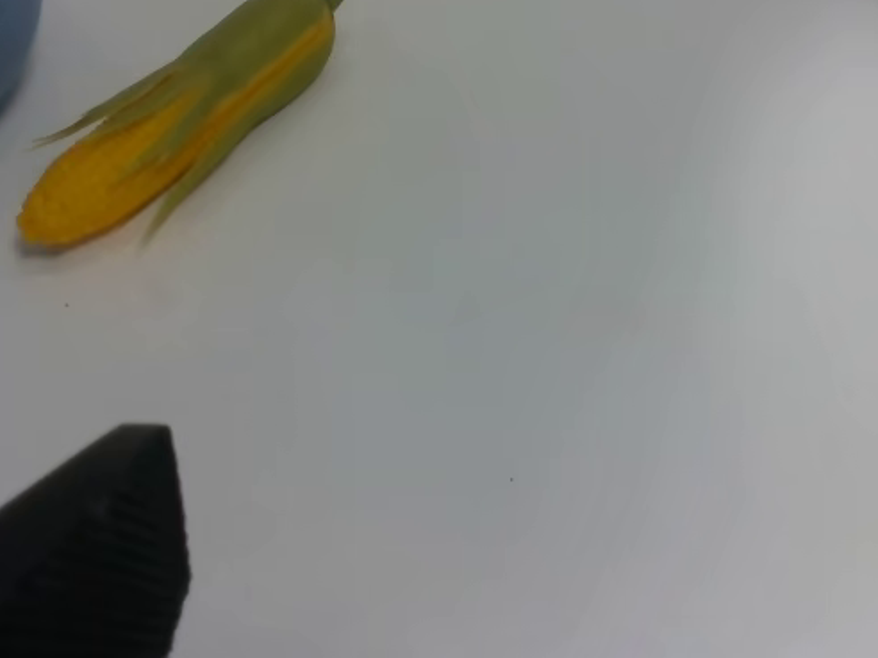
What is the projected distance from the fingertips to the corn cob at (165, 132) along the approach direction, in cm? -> 36.3
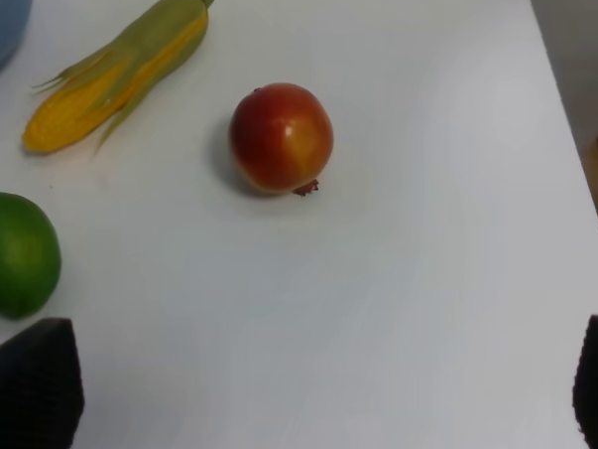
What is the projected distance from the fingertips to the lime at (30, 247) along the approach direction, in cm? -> 23.1
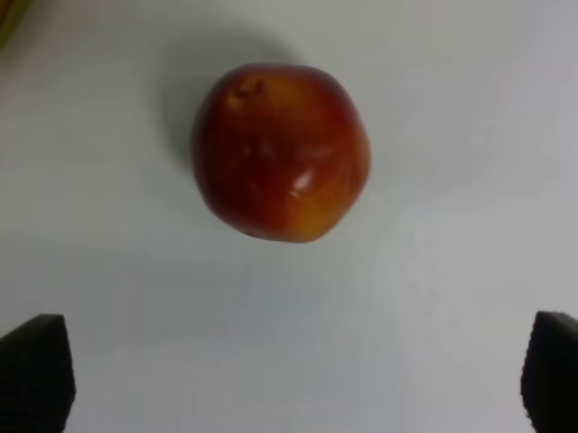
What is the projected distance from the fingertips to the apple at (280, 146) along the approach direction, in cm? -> 8.9
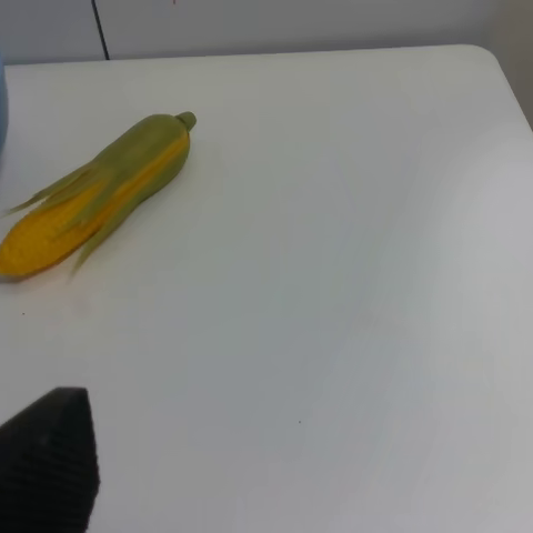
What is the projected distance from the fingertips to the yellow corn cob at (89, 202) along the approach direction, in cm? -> 36.6
